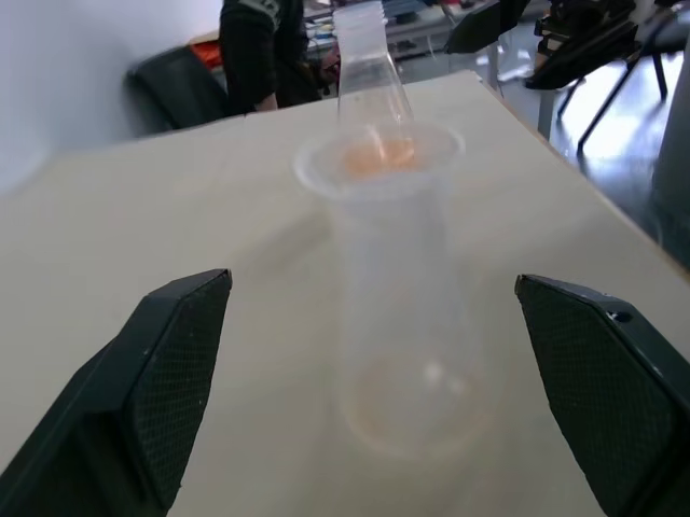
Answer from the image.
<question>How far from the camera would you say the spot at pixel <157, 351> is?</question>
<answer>2.5 in</answer>
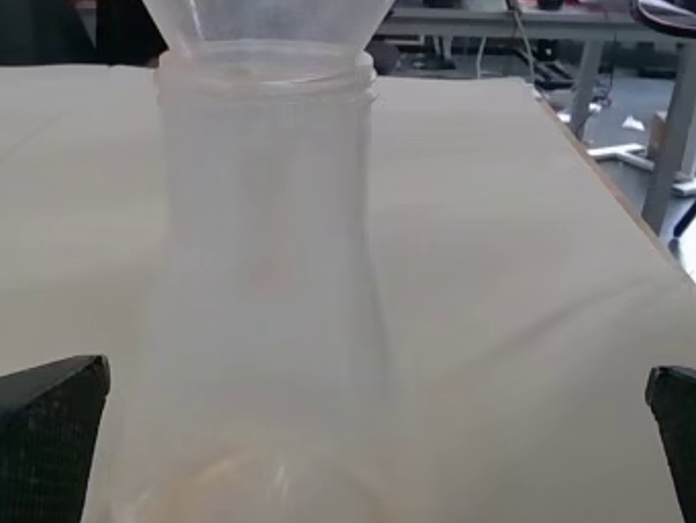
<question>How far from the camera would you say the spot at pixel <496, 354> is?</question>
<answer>12.8 in</answer>
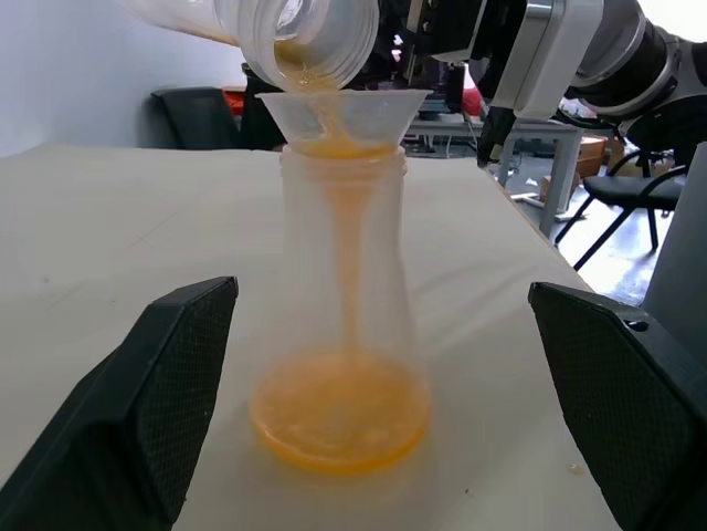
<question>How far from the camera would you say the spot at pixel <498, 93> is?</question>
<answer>6.6 in</answer>
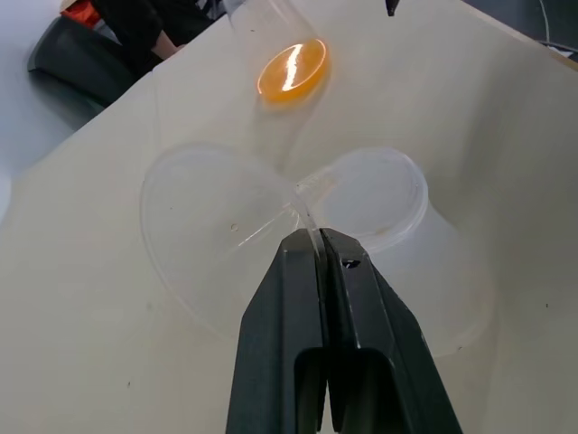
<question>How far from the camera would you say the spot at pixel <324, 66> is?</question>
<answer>16.1 in</answer>
